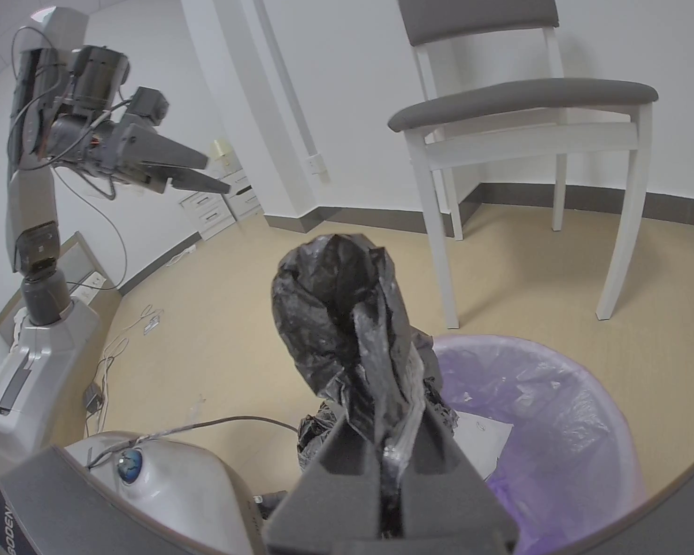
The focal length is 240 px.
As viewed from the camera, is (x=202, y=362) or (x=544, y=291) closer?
(x=544, y=291)

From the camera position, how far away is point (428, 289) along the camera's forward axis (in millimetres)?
625

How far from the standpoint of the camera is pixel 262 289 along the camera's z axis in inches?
38.71

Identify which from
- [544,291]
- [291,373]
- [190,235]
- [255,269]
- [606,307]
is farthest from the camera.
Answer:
[190,235]

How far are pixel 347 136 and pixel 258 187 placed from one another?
800 millimetres

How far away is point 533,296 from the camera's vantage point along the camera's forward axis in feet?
1.507

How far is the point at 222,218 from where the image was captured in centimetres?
225.9

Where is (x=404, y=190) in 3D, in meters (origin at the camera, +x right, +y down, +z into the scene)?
(0.199, -0.305, 0.805)

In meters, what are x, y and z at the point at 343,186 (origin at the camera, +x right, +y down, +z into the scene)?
(-0.022, -0.404, 1.048)

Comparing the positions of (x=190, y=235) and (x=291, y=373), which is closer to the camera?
(x=291, y=373)

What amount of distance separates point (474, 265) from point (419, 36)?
62.9cm

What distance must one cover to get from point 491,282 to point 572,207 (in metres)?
0.490

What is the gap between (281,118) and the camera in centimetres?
103.9

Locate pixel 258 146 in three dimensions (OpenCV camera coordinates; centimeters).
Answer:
(-46.6, -65.0, 111.7)

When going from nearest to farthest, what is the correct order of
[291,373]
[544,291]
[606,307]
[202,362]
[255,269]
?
[606,307]
[544,291]
[291,373]
[202,362]
[255,269]

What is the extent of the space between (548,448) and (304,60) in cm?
121.1

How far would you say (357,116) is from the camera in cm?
74.7

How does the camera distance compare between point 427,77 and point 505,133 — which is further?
point 427,77

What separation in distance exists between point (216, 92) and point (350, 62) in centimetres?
98.3

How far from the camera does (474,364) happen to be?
0.207m

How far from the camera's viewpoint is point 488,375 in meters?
0.201

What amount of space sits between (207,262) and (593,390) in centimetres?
191.8

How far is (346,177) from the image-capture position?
99.2cm
